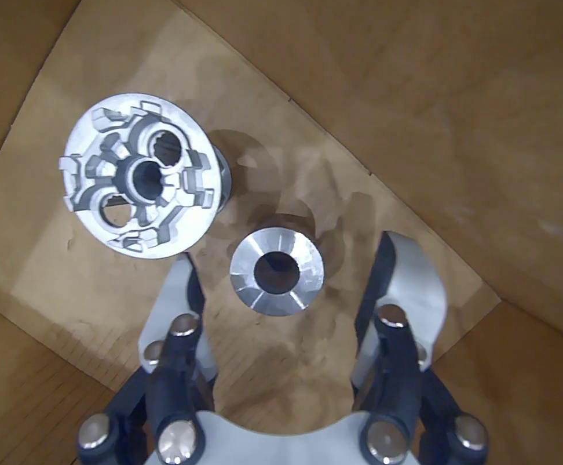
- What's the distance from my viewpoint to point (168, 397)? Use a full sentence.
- Point (168, 397) appears at a camera distance of 0.069 metres.
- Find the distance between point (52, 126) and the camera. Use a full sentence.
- In this image, the depth of point (52, 126) is roughly 0.157 metres.
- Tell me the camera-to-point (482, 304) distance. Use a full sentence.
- Point (482, 304) is at a depth of 0.172 metres.
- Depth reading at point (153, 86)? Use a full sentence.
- The estimated depth of point (153, 86) from the camera is 0.151 metres.
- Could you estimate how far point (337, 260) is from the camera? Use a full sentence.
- Point (337, 260) sits 0.170 metres from the camera.
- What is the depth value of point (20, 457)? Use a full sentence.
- The depth of point (20, 457) is 0.134 metres.
